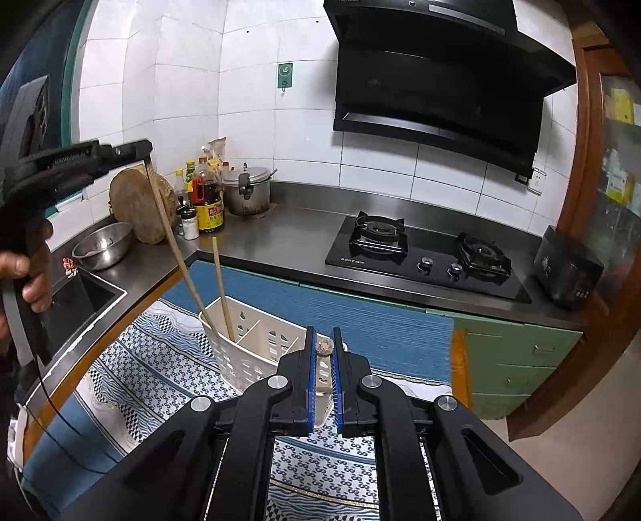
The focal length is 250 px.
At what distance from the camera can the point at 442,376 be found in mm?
387

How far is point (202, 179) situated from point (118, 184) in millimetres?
368

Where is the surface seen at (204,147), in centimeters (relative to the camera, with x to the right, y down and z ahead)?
(-54.1, -59.1, 95.9)

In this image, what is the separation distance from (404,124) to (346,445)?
103.4 centimetres

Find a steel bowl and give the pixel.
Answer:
[104, 251]

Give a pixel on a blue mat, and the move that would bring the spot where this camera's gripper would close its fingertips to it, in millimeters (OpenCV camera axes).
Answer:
(361, 317), offset (87, 56, 380)

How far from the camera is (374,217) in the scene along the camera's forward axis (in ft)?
3.146

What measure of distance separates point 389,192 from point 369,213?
13.4cm

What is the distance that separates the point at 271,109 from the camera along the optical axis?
949 mm

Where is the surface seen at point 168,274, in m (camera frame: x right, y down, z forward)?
(-0.461, 0.004, 0.653)

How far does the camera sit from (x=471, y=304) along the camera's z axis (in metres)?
0.624

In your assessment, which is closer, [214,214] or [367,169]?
[214,214]

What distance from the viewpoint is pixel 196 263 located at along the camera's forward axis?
639 millimetres

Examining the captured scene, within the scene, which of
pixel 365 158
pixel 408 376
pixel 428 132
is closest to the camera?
pixel 408 376

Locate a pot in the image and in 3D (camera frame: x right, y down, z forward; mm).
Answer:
(246, 190), at (-271, -307, 861)

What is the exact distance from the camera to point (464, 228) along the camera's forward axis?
38.65 inches

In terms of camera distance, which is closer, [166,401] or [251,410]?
[251,410]

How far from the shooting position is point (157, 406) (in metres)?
0.303

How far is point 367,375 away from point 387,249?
0.782 meters

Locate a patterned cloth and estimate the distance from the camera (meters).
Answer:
(160, 377), 0.349 meters

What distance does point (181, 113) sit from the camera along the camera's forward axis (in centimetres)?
77.3

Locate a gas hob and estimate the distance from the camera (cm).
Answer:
(425,249), 88.0 cm

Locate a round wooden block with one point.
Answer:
(138, 206)
